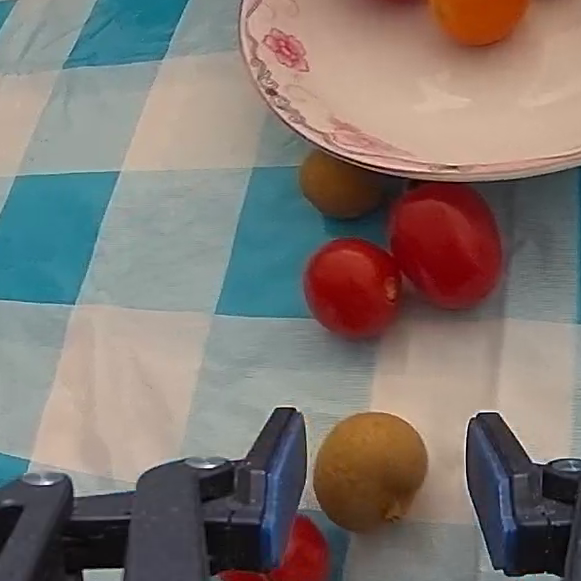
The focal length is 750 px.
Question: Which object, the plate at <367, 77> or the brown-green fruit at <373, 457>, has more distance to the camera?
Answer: the plate

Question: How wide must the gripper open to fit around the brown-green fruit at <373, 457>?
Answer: 2.6 cm

